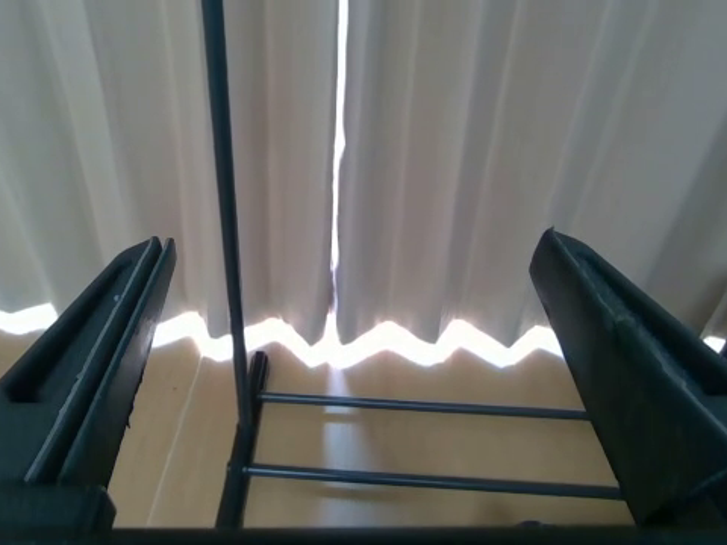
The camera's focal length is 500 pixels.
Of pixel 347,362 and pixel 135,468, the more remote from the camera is pixel 347,362.
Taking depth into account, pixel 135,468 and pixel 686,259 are 1074 mm apart.
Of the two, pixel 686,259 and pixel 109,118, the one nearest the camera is pixel 109,118.
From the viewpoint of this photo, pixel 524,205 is 894 mm away.
